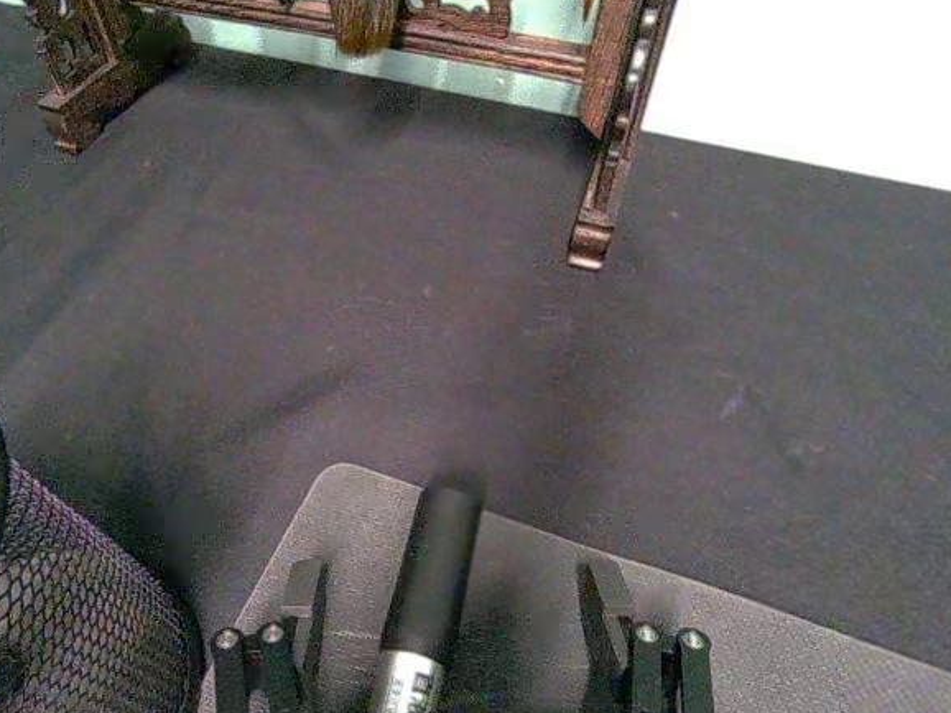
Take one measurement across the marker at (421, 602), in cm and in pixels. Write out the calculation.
Physical span: about 1.8 cm
Endpoints: (394, 595), (461, 612)
Span in the image = sqrt((461 - 394)^2 + (612 - 595)^2) = 69 px
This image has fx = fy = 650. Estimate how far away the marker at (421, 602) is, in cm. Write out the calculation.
Depth = focal length * physical span / span in the image = 650 * 1.8 / 69 = 17.0 cm
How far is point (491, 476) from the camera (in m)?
0.204
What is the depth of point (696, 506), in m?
0.196
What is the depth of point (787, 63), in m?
0.264
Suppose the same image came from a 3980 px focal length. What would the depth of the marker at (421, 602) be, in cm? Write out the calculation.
Depth = focal length * physical span / span in the image = 3980 * 1.8 / 69 = 103.8 cm
